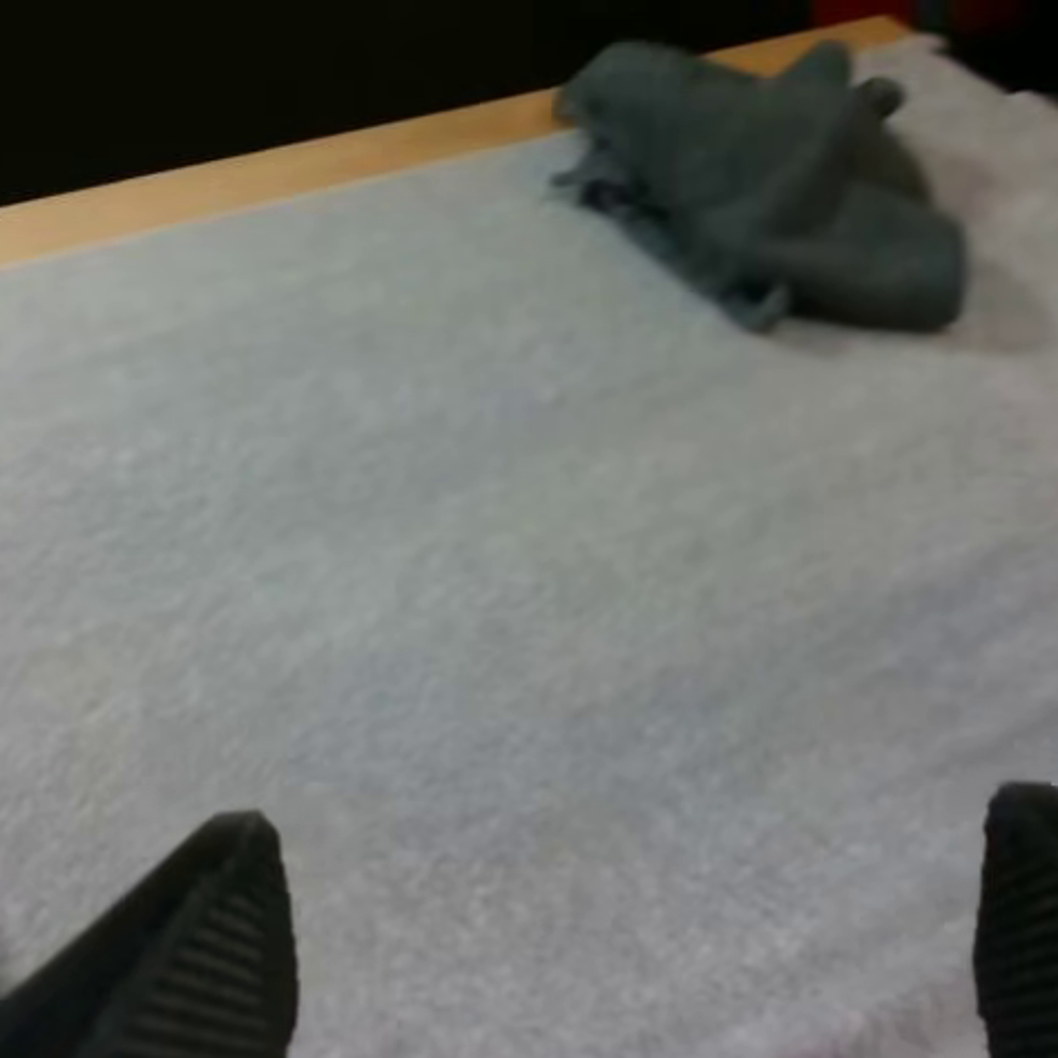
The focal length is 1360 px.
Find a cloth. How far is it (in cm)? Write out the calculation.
Position in the image: (771, 188)
Endpoints: (559, 185), (927, 185)
Apparent size = 927 - 559 = 368 px
True size: about 19.0 cm
Depth = focal length * true size / apparent size = 1360 * 19.0 / 368 = 70.2 cm
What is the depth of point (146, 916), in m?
0.083
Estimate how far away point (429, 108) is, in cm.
79.6
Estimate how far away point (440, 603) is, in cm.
50.4
